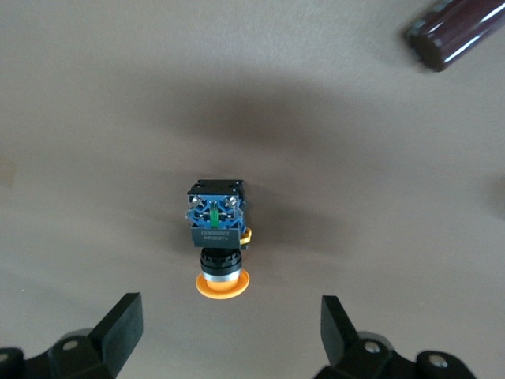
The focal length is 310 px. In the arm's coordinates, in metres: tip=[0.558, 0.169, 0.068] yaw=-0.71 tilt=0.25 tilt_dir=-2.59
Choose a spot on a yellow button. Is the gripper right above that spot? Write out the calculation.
Yellow button: pixel (217, 239)
Going straight down, the gripper lands at: (243, 251)
Gap right in the image ≈ -0.017 m
Gap up in the image ≈ 0.013 m
Image right, in the arm's axes = (cos(yaw), sin(yaw)) = (cos(-0.71), sin(-0.71)) = (0.758, -0.652)
Image up, in the arm's axes = (-sin(yaw), cos(yaw)) = (0.652, 0.758)
Move = gap right × image right + gap up × image up = -0.017 × (0.758, -0.652) + 0.013 × (0.652, 0.758) = (-0.004, 0.021) m
Goal = tip + move = (0.558, 0.169) + (-0.004, 0.021) = (0.554, 0.190) m
Length of the move = √((-0.004)² + 0.021²) = 0.021 m
Lined up (within 0.02 m)? 0.021 ≥ 0.02, so no
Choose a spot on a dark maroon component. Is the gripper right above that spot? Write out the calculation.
Dark maroon component: pixel (461, 32)
Going straight down, the gripper lands at: (243, 251)
Gap right in the image ≈ 0.112 m
Gap up in the image ≈ 0.133 m
Image right, in the arm's axes = (cos(yaw), sin(yaw)) = (cos(-0.71), sin(-0.71)) = (0.758, -0.652)
Image up, in the arm's axes = (-sin(yaw), cos(yaw)) = (0.652, 0.758)
Move = gap right × image right + gap up × image up = 0.112 × (0.758, -0.652) + 0.133 × (0.652, 0.758) = (0.172, 0.028) m
Goal = tip + move = (0.558, 0.169) + (0.172, 0.028) = (0.730, 0.197) m
Length of the move = √(0.172² + 0.028²) = 0.174 m
Lined up (within 0.02 m)? 0.174 ≥ 0.02, so no
